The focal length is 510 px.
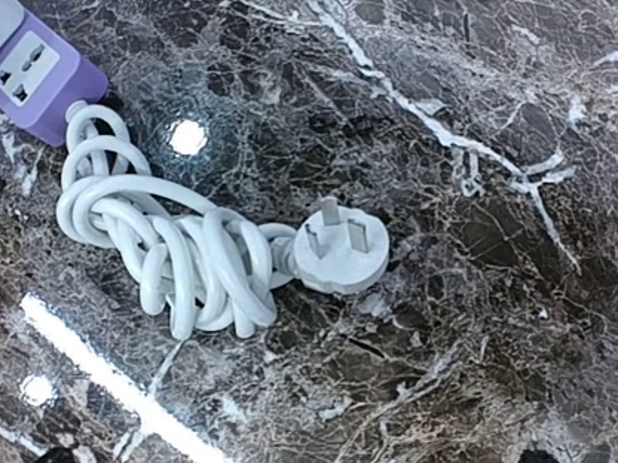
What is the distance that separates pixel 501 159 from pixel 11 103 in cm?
24.4

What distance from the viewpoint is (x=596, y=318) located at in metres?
0.209

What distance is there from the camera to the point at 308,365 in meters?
0.221

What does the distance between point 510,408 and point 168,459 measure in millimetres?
161

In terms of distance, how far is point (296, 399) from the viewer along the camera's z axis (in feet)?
0.719

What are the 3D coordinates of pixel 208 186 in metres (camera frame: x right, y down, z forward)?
(-0.047, -0.021, 0.238)

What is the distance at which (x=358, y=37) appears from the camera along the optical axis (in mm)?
240

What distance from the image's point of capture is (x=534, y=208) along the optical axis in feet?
0.720

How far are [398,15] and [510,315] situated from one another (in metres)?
0.155

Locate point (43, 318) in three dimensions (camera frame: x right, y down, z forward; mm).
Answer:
(-138, 45, 238)

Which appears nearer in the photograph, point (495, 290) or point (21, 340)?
point (495, 290)

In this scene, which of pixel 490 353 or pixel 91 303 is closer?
pixel 490 353

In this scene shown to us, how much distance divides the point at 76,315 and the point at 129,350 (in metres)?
0.035

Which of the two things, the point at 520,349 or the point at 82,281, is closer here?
the point at 520,349

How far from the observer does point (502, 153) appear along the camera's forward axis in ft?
0.737

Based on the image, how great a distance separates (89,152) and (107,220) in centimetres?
3.5

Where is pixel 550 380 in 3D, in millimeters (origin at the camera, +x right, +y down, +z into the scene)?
(110, 68, 208)

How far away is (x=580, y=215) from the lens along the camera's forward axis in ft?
0.710

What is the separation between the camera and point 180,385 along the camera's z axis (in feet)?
0.740

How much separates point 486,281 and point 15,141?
0.260m

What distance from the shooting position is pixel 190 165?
0.788 ft
